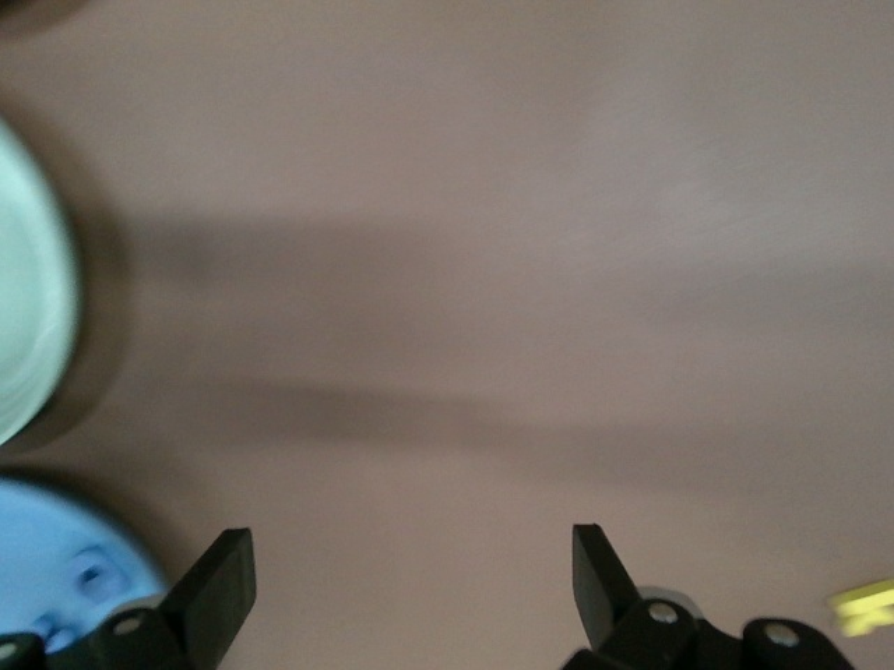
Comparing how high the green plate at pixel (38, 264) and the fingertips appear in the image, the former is higher.
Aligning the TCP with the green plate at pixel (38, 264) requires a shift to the left.
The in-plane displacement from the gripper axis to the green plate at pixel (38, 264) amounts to 0.189 meters to the left and 0.083 meters up.
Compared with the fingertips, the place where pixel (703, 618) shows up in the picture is lower.
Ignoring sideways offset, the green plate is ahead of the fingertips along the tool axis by 0.110 meters.
